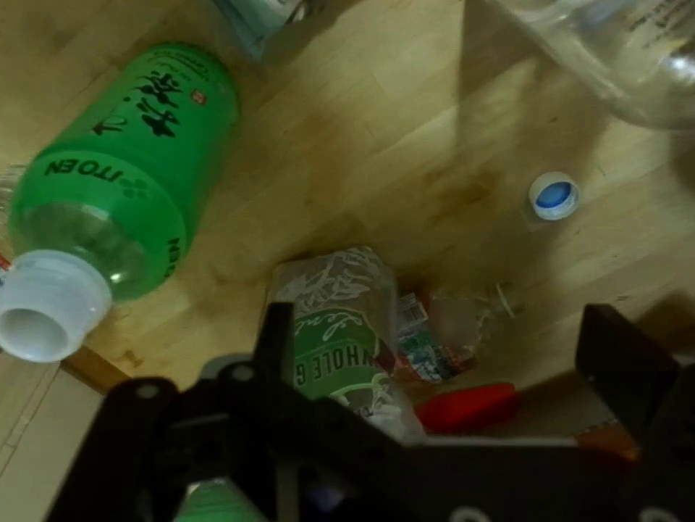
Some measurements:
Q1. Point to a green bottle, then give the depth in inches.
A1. 135,160, 7.5 in

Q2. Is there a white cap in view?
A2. Yes.

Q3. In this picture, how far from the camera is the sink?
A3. Sink not visible.

